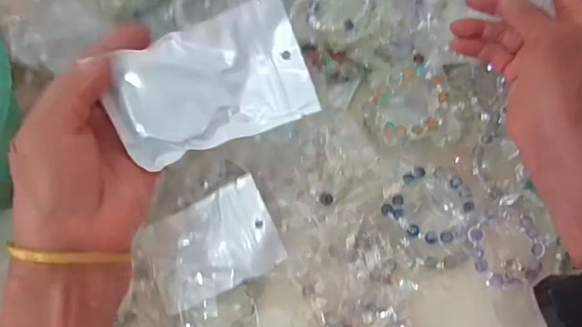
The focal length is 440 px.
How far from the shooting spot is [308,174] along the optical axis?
0.326 m

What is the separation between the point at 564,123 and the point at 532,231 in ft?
0.328

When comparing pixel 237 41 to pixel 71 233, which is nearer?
pixel 71 233

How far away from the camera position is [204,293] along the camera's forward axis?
31.6 centimetres

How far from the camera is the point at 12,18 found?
42.2 cm

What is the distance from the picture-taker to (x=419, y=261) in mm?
320

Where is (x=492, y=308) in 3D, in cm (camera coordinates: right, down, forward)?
(14.6, 10.5, 29.7)

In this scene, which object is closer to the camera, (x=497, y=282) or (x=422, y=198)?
(x=497, y=282)

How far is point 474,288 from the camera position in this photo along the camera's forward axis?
30.5 centimetres

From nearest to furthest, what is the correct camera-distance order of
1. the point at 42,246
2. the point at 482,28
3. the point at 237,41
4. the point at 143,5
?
the point at 42,246, the point at 237,41, the point at 482,28, the point at 143,5

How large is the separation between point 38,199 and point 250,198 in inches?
4.71

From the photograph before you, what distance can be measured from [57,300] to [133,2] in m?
0.267

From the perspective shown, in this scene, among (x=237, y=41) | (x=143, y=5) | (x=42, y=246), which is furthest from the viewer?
(x=143, y=5)

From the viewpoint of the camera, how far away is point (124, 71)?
28.6 cm

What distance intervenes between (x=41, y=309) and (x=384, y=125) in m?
0.251

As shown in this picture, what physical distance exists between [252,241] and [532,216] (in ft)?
0.694

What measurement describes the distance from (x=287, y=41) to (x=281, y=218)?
12.7 centimetres

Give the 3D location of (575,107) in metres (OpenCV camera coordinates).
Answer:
(0.178, -0.036, 0.253)

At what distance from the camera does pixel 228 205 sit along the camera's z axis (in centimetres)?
31.8

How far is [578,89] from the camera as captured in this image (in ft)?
0.838

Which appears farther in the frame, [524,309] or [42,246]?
[524,309]

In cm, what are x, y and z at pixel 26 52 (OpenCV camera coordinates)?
(-21.7, -9.2, 41.6)

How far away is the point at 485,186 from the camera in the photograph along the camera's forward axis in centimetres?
33.1
